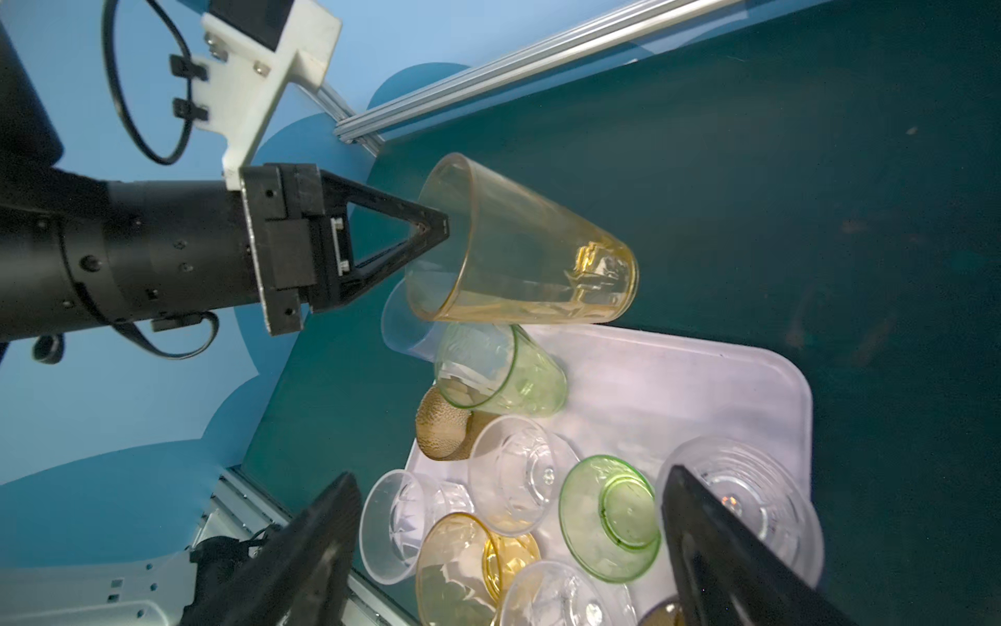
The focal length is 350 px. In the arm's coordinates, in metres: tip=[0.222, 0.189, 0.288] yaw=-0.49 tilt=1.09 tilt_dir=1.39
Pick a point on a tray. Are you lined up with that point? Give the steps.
Tray: at (658, 389)
Going straight down, the gripper lands at: (664, 501)
Error right in the image: about 0.016 m
Error up in the image: about 0.088 m
Image right, in the arm's axes = (cos(yaw), sin(yaw)) = (cos(-0.49), sin(-0.49)) = (0.882, -0.471)
Image up, in the arm's axes = (-sin(yaw), cos(yaw)) = (0.471, 0.882)
Move = error right * image right + error up * image up = 0.016 * (0.882, -0.471) + 0.088 * (0.471, 0.882) = (0.056, 0.070) m
Target = tip + move = (0.222, 0.189) + (0.056, 0.070) = (0.278, 0.259) m
Distance to move = sqrt(0.056^2 + 0.070^2) = 0.090 m
Lined up (within 0.02 m)? 0.090 >= 0.02, so no
